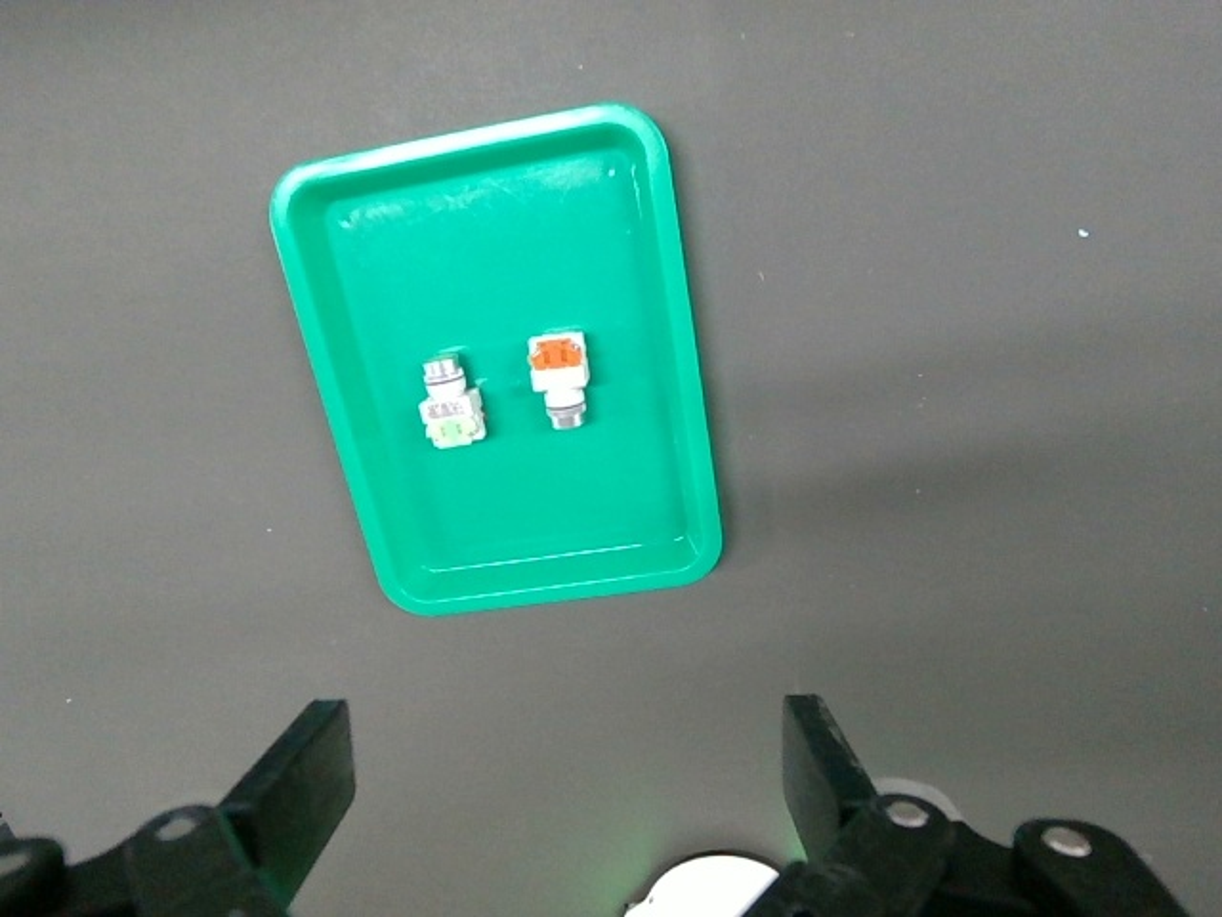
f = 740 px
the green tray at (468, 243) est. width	27 cm
